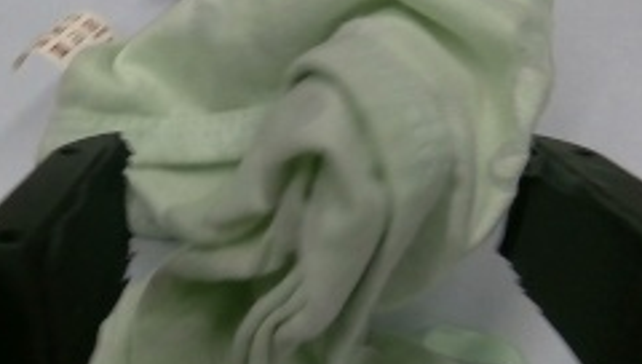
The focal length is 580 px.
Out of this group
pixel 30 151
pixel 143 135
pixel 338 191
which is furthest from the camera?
pixel 30 151

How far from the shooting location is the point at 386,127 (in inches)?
3.28

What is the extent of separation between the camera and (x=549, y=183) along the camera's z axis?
0.300ft

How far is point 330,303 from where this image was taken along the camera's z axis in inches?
3.33

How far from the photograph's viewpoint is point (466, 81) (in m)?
0.09

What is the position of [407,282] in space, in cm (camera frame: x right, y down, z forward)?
(1.4, 1.6, 9.5)

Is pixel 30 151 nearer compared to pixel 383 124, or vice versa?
pixel 383 124

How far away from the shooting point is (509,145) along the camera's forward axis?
94 millimetres

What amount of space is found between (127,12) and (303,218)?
0.12 meters

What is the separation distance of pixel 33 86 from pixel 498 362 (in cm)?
14.7

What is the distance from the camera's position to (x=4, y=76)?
168 mm

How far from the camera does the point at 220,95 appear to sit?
0.11m

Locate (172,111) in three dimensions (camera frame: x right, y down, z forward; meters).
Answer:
(-0.031, -0.015, 0.119)

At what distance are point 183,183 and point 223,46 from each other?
0.105ft

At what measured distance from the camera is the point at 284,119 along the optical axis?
86 mm

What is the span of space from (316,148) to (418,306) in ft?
0.23

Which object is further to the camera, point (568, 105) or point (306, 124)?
point (568, 105)

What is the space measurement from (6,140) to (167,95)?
0.07m

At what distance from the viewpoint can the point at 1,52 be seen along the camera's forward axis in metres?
0.17

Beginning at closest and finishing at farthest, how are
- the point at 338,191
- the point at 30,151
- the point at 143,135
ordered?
the point at 338,191, the point at 143,135, the point at 30,151

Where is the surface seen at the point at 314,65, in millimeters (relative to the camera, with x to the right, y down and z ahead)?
(-1, -18, 88)

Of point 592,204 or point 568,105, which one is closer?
point 592,204

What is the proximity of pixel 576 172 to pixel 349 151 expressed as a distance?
0.112 ft
